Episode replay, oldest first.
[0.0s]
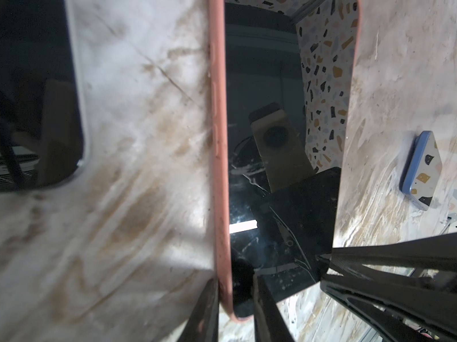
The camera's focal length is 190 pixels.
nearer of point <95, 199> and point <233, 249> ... Point <95, 199>.
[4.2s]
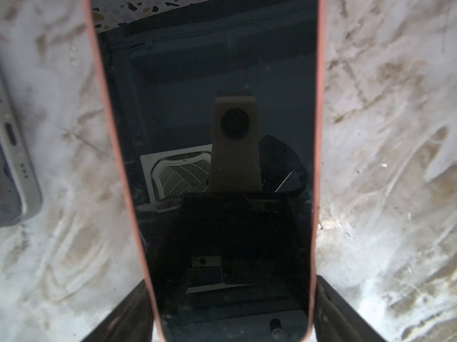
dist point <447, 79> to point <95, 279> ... 0.174 m.
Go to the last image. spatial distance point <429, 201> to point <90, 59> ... 0.151 m.
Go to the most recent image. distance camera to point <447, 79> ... 0.073 m.
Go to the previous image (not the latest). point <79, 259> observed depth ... 0.063 m.
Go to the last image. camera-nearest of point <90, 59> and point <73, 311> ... Point <90, 59>.
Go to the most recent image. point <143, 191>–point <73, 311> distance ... 0.082 m.
